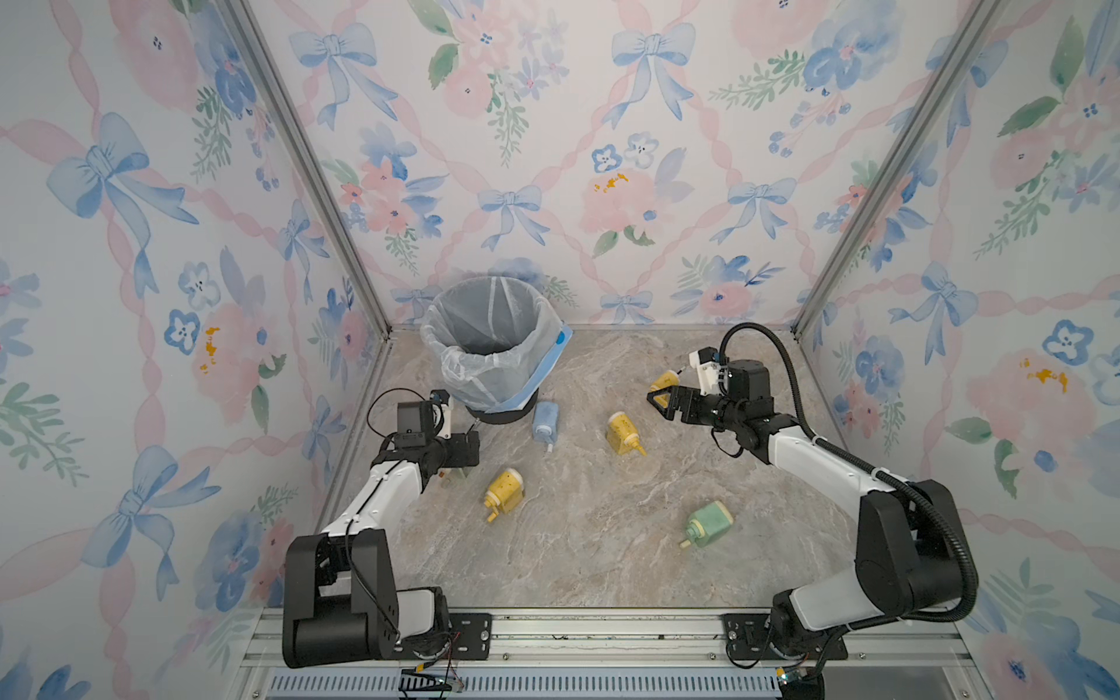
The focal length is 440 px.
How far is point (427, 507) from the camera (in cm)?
90.6
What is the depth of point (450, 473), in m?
0.897
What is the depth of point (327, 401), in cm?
98.9
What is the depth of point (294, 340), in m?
0.867
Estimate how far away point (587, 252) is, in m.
1.083
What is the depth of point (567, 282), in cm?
115.9
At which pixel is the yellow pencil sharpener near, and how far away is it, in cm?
(505, 494), 84.8 cm
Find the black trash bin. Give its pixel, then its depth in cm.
(493, 419), 103.4 cm
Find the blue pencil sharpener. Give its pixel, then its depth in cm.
(546, 415), 95.9 cm
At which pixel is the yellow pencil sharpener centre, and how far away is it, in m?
(622, 434), 0.932 m
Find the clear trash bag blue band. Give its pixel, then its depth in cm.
(500, 338), 103.1 cm
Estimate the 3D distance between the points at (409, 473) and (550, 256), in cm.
67.3
